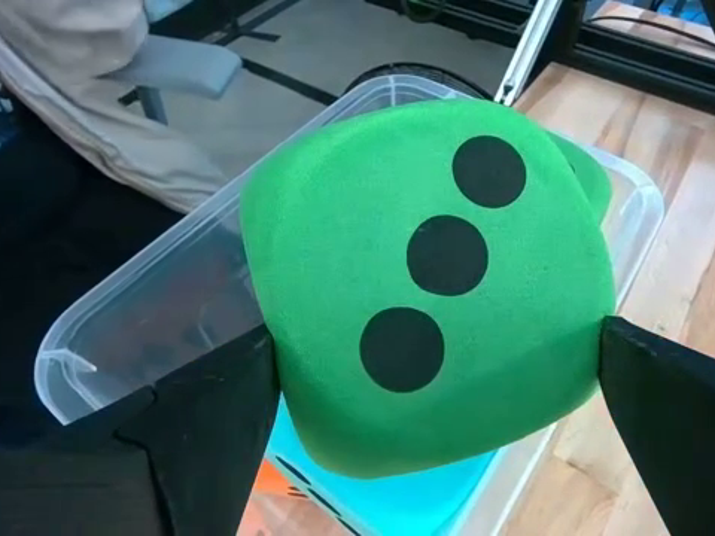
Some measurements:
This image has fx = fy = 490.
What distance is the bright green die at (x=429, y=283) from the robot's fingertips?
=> approximately 0.7 in
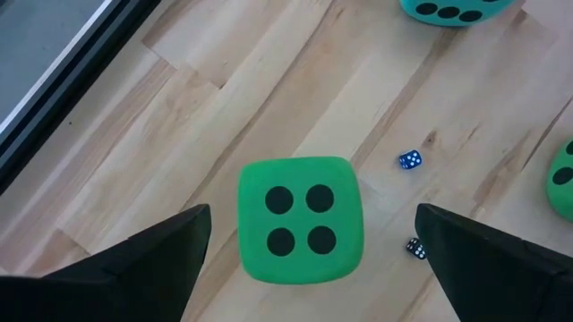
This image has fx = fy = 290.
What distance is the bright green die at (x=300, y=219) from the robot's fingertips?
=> approximately 2.7 in
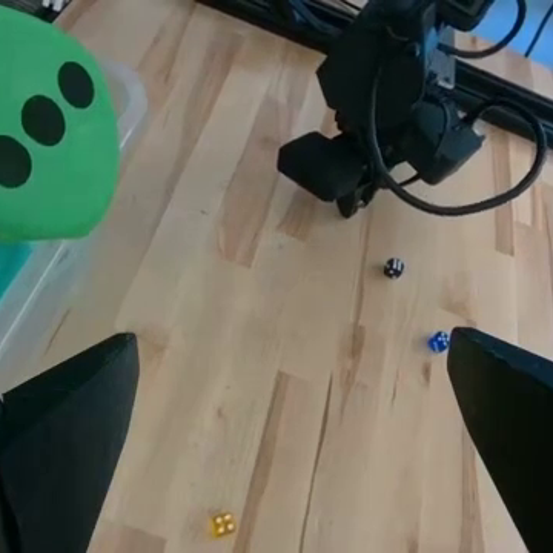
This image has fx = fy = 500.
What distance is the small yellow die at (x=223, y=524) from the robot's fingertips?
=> approximately 10.5 in
